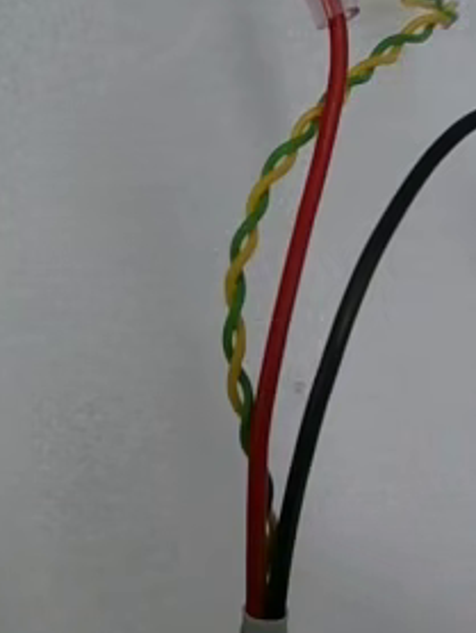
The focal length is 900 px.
quick q: pixel (62, 413) under 300mm from the cam? Answer yes or no.
yes
How far does pixel (438, 256) lie from the point of view of this shot (mm)?
About 146mm.
i need the depth for pixel (386, 3)
Use mm.
The camera is 133mm from pixel (386, 3).
Give me the range from the camera to pixel (212, 160). Use mm.
145mm or so.
camera to pixel (331, 508) longer than camera to pixel (210, 67)? Answer yes or no.
yes
Work out how far pixel (461, 181) is from the camera's viewpoint. Use mm.
Somewhere near 141mm.
Can you measure pixel (438, 256) to pixel (331, 508) (mm)?
The distance is about 51mm.
